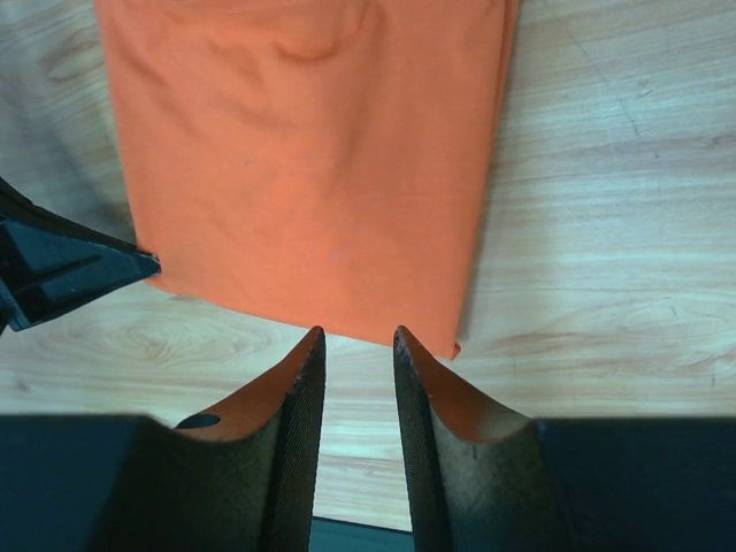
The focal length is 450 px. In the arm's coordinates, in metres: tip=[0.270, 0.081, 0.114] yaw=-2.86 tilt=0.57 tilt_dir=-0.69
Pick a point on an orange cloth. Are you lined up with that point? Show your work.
Orange cloth: pixel (307, 138)
Spot straight below the gripper: (423, 243)
Offset right in the image ≈ -0.062 m
Offset up in the image ≈ 0.051 m
Image right, in the arm's axes = (cos(yaw), sin(yaw)) = (cos(-2.86), sin(-2.86)) = (-0.961, -0.278)
Image up, in the arm's axes = (-sin(yaw), cos(yaw)) = (0.278, -0.961)
Move = offset right × image right + offset up × image up = -0.062 × (-0.961, -0.278) + 0.051 × (0.278, -0.961) = (0.074, -0.032) m
Target = tip + move = (0.270, 0.081) + (0.074, -0.032) = (0.344, 0.049) m
Length of the move = √(0.074² + (-0.032)²) = 0.081 m
Lined up (within 0.02 m)? 0.081 ≥ 0.02, so no
